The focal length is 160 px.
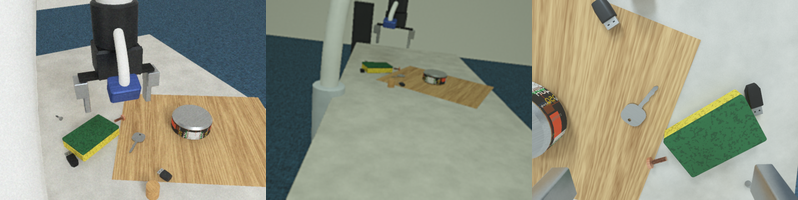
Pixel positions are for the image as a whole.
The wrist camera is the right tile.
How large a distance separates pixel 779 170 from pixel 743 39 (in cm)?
19.1

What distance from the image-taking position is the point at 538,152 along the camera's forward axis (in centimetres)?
18.3

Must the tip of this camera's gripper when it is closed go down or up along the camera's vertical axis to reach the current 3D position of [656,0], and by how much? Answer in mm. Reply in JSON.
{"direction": "up", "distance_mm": 138}

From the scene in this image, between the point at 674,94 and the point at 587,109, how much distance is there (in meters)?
0.104

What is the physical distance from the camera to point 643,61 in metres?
0.177

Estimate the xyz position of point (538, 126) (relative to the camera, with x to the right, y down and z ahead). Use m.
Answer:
(-0.123, 0.026, 0.172)

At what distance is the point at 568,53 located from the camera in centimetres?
17.9

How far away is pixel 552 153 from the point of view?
22.8 centimetres

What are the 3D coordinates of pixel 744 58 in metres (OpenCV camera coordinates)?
(0.086, -0.044, 0.169)

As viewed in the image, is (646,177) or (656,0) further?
(646,177)

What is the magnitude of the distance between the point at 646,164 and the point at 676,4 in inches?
7.74

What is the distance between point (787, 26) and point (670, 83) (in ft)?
0.438

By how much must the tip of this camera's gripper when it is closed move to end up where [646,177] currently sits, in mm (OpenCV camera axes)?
(-24, 67, 144)

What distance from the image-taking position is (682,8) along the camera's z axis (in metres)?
0.157

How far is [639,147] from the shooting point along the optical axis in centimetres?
21.7

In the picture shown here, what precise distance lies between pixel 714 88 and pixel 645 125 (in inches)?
3.72

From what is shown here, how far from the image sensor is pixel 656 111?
0.646ft

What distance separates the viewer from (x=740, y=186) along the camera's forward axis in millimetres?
233

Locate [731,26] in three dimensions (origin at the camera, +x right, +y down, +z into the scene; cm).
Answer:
(6.7, -7.4, 15.9)

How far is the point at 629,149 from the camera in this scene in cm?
21.9

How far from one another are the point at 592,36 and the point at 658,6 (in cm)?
7.3
